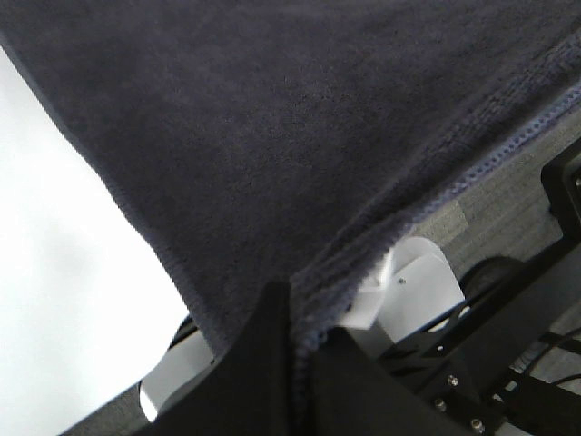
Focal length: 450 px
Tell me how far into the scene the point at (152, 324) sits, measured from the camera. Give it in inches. ~13.3 in.
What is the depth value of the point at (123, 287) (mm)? ~330 mm.
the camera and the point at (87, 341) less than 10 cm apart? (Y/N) N.
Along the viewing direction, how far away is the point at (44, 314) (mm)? ~311 mm.
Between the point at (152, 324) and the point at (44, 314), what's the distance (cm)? ~7.2 cm.
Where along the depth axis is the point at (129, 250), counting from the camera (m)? ~0.331 m.
